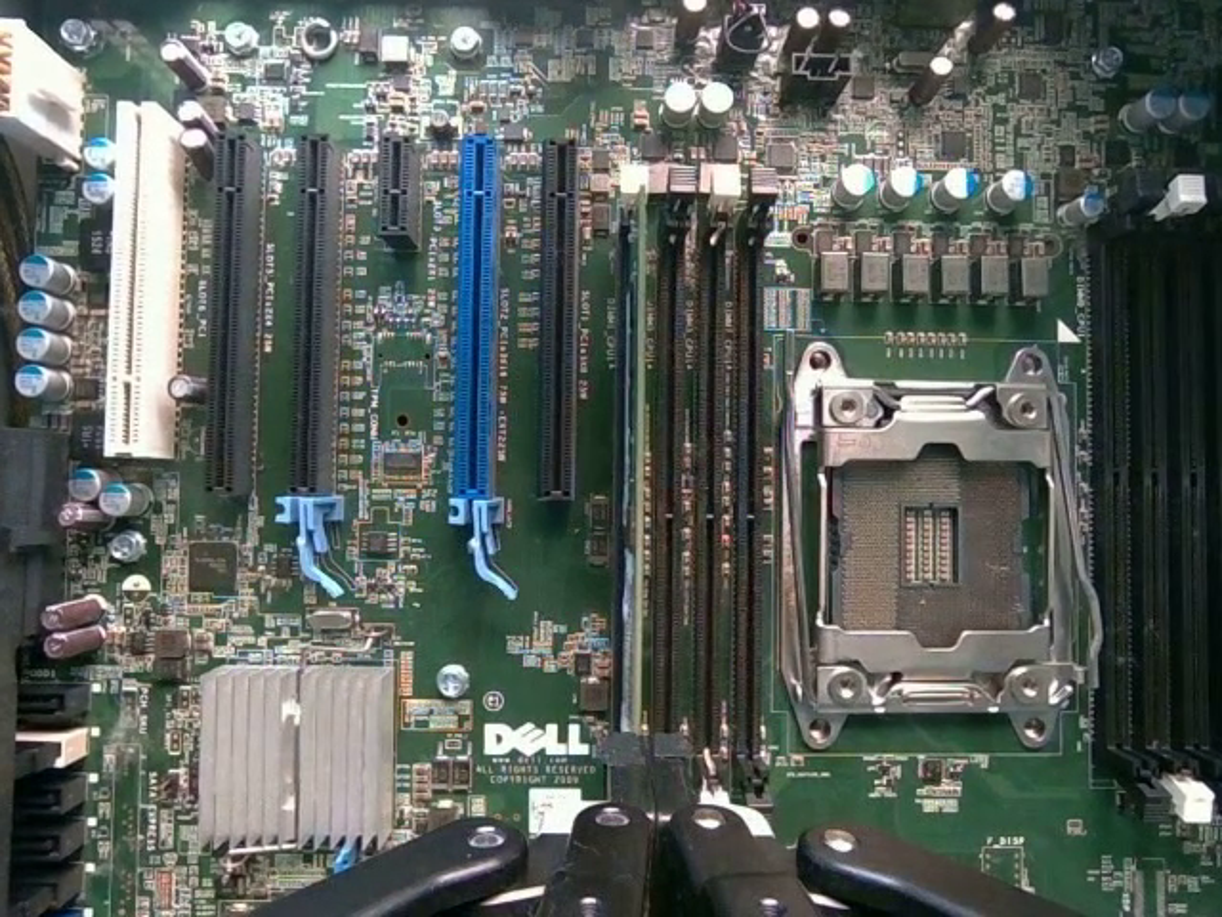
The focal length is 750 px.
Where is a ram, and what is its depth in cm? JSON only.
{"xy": [627, 461], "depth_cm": 19.1}
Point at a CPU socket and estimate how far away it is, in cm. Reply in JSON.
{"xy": [930, 537], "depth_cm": 19.5}
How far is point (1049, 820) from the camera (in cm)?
19.5
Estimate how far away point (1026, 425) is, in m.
0.192
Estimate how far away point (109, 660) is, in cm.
19.1
